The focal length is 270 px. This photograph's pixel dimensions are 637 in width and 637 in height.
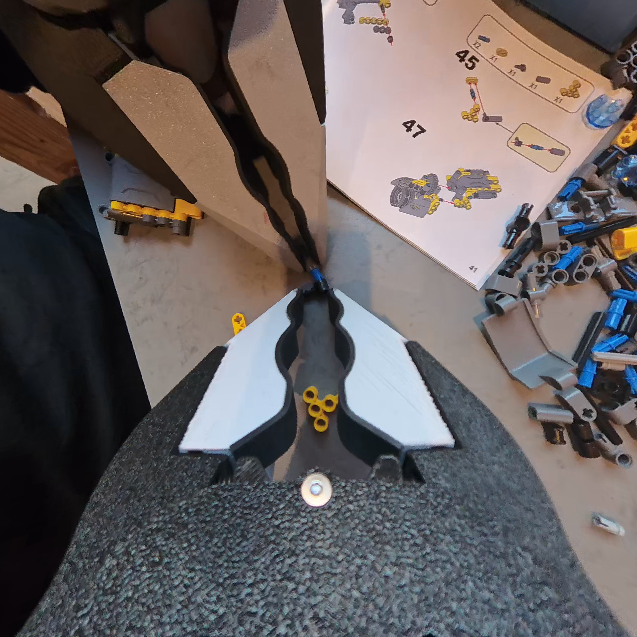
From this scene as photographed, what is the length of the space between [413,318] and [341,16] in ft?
0.558

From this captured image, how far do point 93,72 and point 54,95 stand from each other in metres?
0.014

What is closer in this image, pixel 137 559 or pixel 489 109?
pixel 137 559

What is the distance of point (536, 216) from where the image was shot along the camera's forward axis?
0.142 metres

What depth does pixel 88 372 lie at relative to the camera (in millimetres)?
186

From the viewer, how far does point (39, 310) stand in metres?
0.178

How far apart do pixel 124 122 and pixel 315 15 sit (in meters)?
0.073

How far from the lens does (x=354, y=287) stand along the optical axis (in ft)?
0.502

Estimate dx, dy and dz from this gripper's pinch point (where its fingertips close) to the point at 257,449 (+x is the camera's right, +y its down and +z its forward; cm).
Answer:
(-1.5, 4.6, -8.7)

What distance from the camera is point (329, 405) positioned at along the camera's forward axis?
0.149 meters

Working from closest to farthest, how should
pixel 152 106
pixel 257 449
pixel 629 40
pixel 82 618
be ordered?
1. pixel 82 618
2. pixel 257 449
3. pixel 152 106
4. pixel 629 40

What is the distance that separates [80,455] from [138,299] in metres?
0.115

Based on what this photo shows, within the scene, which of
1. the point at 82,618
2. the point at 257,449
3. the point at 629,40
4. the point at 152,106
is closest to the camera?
the point at 82,618

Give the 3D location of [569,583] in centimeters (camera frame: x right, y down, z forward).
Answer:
(4.1, 4.3, 4.4)

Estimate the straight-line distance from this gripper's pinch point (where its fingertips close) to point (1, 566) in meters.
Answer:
0.248

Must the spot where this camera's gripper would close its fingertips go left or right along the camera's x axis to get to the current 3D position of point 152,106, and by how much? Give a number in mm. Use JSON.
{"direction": "left", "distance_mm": 55}

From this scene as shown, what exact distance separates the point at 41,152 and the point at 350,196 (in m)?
0.983

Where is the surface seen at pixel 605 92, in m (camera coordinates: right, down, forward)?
(0.150, -0.118, 0.140)

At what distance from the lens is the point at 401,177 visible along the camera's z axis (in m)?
0.150

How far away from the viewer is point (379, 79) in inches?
5.80

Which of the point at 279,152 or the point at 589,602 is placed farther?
the point at 279,152

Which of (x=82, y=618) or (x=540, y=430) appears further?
(x=540, y=430)

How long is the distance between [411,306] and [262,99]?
0.115 meters

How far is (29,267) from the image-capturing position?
0.186 metres

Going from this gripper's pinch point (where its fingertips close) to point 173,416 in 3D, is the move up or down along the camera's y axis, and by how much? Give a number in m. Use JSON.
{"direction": "down", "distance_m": 0.040}

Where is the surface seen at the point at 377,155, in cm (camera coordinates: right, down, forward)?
(3.3, -9.2, 15.0)

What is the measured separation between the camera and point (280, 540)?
45 mm
